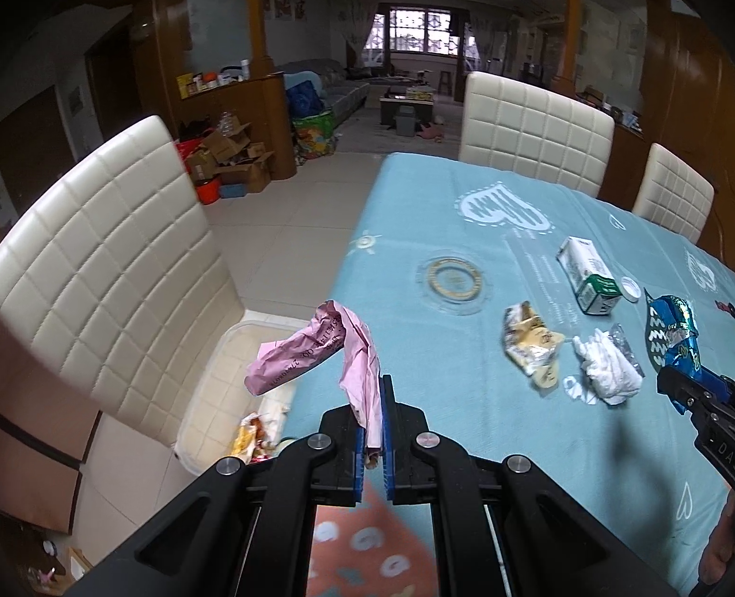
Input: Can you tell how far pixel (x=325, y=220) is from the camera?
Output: 168.6 centimetres.
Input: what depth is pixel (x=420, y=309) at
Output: 28.3 centimetres.
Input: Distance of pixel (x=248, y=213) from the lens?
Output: 179.6 centimetres.
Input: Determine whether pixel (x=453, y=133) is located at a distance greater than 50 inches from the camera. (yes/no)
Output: Yes.
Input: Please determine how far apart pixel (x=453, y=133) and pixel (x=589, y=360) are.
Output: 347.4 centimetres.
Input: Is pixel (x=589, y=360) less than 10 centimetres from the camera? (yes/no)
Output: No.
